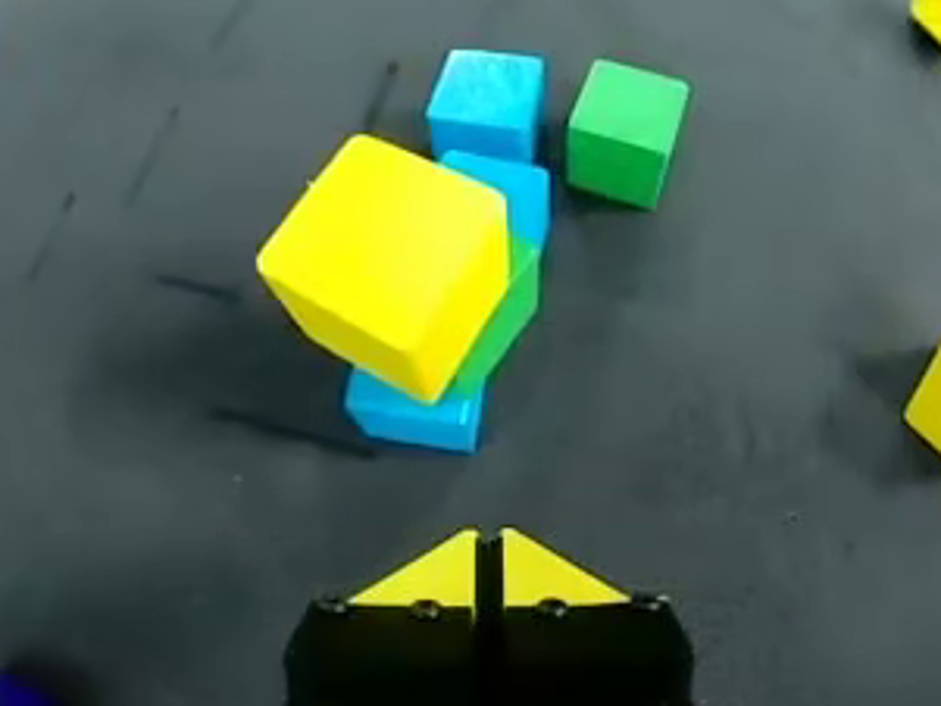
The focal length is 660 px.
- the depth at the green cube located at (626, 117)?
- 181 millimetres.
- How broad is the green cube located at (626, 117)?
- 30 millimetres.
